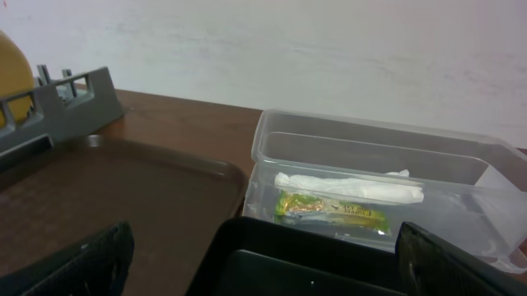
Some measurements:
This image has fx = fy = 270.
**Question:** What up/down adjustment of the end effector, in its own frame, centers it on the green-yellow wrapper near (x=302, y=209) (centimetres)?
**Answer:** down by 13.1 centimetres

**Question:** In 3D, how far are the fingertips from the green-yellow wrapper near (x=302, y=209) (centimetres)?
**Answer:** 23.5 centimetres

